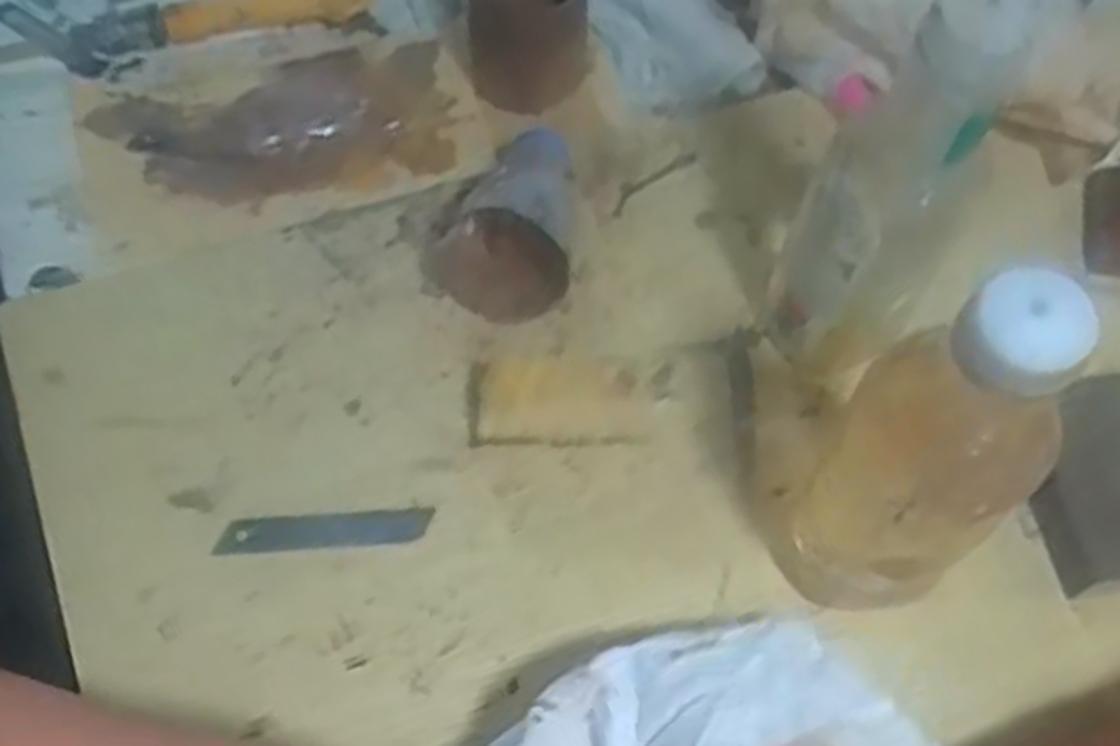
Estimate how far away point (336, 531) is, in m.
0.55
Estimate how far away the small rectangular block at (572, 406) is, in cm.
55.6
